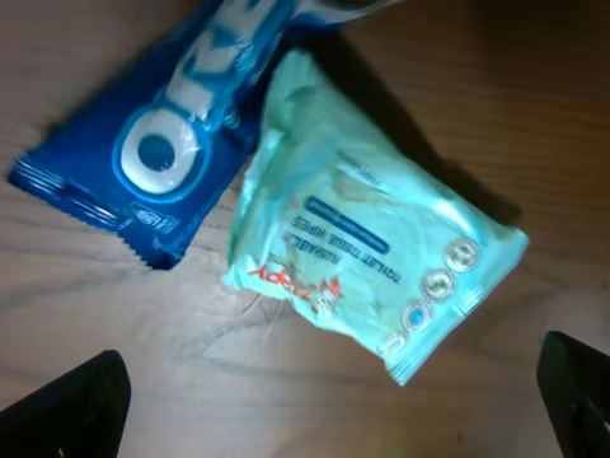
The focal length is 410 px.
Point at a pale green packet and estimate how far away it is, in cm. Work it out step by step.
Location: (360, 242)
Edges: (287, 298), (403, 157)
Span in pixels = √((403 − 287)² + (298 − 157)²) = 183 px
Real span ≈ 6.3 cm
Depth = focal length × real span ÷ span in pixels = 410 × 6.3 ÷ 183 = 14.1 cm
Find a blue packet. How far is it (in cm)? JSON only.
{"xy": [135, 167], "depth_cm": 11.8}
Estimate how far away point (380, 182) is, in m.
0.140
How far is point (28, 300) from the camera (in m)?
0.168
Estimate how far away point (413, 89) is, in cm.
15.5
